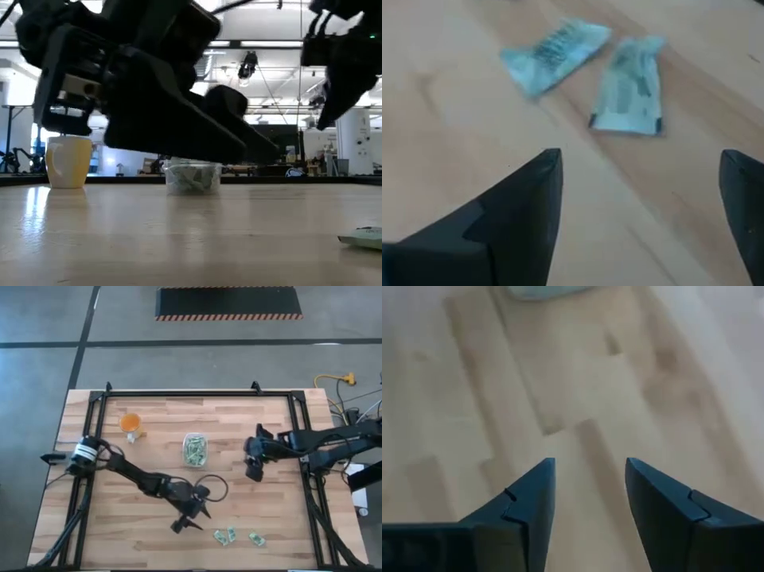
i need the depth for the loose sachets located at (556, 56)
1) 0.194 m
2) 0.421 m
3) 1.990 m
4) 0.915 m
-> 1
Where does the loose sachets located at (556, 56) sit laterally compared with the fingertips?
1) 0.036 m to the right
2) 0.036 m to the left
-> 2
